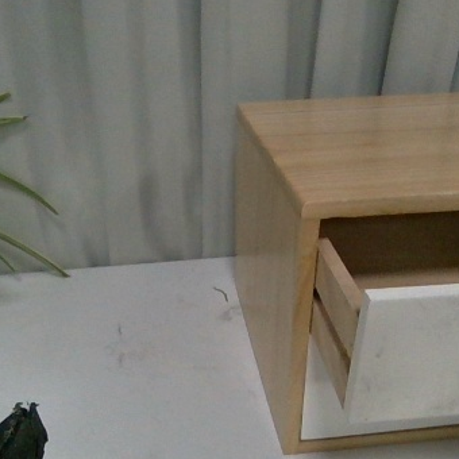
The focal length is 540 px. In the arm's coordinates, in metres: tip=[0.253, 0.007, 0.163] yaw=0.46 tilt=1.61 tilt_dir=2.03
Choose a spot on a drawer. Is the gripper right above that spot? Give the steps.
Drawer: at (438, 346)
Spot straight below the gripper: below the picture
Offset right in the picture ≈ 0.111 m
Offset up in the picture ≈ 0.137 m
Picture right, in the arm's axes = (cos(yaw), sin(yaw)) = (cos(0.46), sin(0.46)) = (0.896, 0.444)
Picture up, in the arm's axes = (-sin(yaw), cos(yaw)) = (-0.444, 0.896)
Move = offset right × picture right + offset up × picture up = 0.111 × (0.896, 0.444) + 0.137 × (-0.444, 0.896) = (0.039, 0.172) m
Target = tip + move = (0.253, 0.007) + (0.039, 0.172) = (0.292, 0.179) m
Distance to move = √(0.039² + 0.172²) = 0.176 m
Lined up (within 0.02 m)? 0.176 ≥ 0.02, so no
